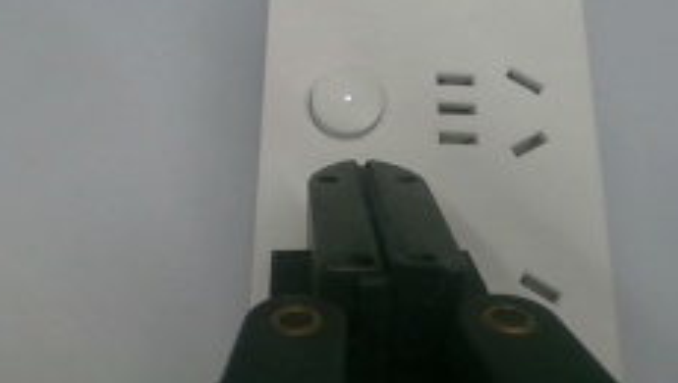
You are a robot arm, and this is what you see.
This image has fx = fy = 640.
From the viewpoint, the spot at column 119, row 240 is farther than the spot at column 346, row 184 by approximately 2in.
From the camera's viewpoint, the closer of the spot at column 532, row 16 and the spot at column 287, row 322 is the spot at column 287, row 322.
The direct distance between the spot at column 107, row 151 and the spot at column 287, row 322 works out to 4in.
Along the camera's viewing axis, the power strip near column 434, row 10 is 6in out.
